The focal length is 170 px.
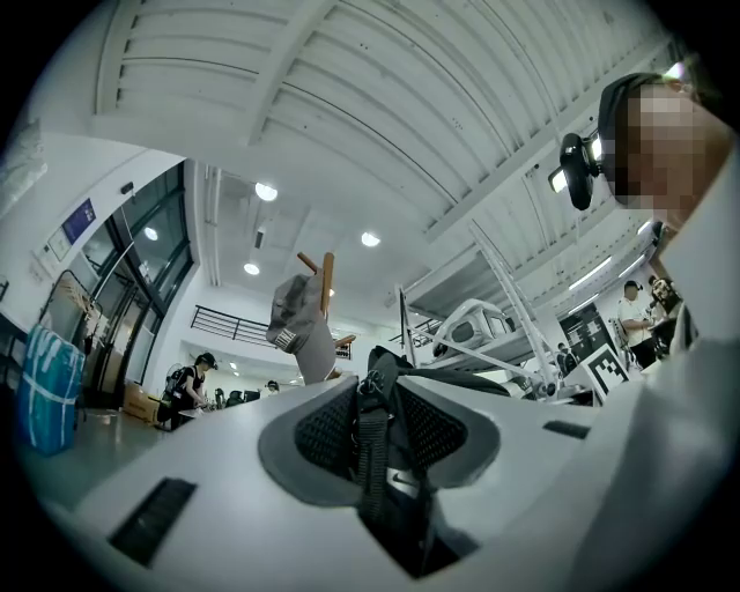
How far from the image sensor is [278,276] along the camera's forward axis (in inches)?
223.16

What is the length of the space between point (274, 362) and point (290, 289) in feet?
19.254

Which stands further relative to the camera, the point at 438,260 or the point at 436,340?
the point at 438,260

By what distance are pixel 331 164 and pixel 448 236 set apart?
4.545 feet

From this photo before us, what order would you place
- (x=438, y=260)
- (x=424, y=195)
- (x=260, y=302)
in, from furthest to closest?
(x=260, y=302)
(x=438, y=260)
(x=424, y=195)

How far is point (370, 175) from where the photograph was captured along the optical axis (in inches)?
53.36

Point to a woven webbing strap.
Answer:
[372, 464]

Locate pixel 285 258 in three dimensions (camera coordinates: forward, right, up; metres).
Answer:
(5.128, -2.795, 1.094)

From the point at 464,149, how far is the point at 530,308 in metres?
1.583

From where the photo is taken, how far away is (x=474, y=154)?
1181 millimetres

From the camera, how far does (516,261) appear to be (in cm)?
237.6

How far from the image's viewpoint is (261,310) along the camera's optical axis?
554.7 centimetres

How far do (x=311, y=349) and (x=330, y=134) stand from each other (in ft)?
5.025

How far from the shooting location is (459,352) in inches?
28.55

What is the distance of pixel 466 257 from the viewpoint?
0.827m

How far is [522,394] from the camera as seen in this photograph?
615 mm

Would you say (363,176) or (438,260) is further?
(438,260)

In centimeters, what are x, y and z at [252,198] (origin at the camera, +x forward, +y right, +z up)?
(341.4, -291.1, 228.7)
